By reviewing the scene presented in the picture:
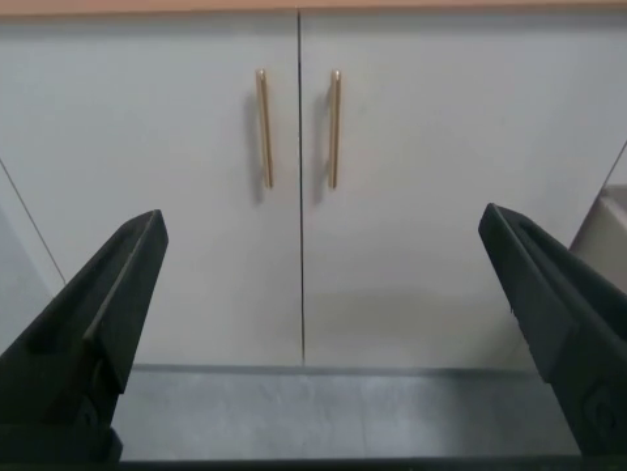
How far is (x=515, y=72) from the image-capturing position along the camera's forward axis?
48.1 centimetres

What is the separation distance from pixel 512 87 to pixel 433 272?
0.30 meters

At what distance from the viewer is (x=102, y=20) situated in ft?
1.42

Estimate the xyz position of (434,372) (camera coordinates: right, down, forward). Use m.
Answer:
(0.269, 0.307, 0.949)

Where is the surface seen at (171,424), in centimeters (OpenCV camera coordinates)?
(-29.7, 39.6, 85.6)

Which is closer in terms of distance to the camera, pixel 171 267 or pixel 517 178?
pixel 517 178

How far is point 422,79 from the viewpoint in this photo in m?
0.48

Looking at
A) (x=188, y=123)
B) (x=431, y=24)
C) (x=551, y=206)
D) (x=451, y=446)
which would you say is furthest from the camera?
(x=451, y=446)

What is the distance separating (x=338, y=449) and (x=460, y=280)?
41.9 centimetres

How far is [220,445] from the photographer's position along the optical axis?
2.717ft

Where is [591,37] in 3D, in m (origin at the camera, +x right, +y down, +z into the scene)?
(0.296, -0.211, 0.460)

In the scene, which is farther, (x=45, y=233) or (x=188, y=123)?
(x=45, y=233)

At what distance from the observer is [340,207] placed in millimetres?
595

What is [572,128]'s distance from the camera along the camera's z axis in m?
0.53

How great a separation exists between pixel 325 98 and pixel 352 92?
0.101 ft

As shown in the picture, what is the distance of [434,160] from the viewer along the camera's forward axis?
21.66 inches

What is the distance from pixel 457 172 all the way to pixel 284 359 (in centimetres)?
49.0

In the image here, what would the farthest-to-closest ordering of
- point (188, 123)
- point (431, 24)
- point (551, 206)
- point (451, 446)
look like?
point (451, 446) > point (551, 206) > point (188, 123) > point (431, 24)

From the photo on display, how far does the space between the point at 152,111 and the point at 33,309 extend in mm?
403

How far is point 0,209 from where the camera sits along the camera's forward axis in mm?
581

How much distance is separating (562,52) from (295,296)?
1.618ft

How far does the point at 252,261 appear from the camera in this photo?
0.66 m
